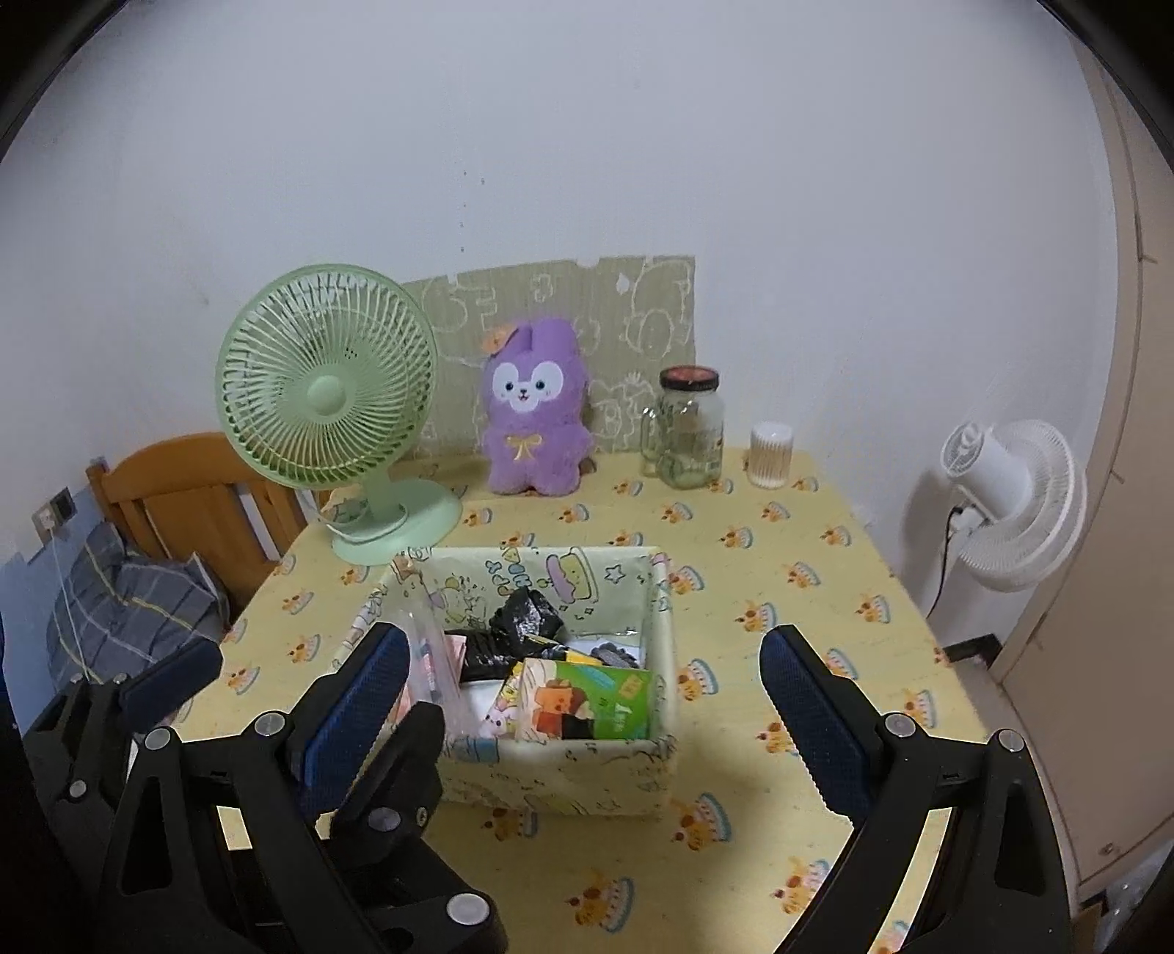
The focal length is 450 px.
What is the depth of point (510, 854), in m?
0.208
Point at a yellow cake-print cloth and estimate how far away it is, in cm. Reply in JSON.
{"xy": [830, 558], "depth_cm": 41.3}
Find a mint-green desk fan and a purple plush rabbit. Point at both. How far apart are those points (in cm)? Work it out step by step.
Mint-green desk fan: at (327, 397), depth ≈ 32.8 cm
Purple plush rabbit: at (534, 412), depth ≈ 52.8 cm
Difference across the image ≈ 15.7 cm
Depth difference = 52.8 - 32.8 = 20.0 cm
Distance = sqrt(difference across the image^2 + depth difference^2) = sqrt(15.7^2 + 20.0^2) = 25.4 cm
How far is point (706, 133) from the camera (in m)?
0.420
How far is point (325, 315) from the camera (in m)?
0.314
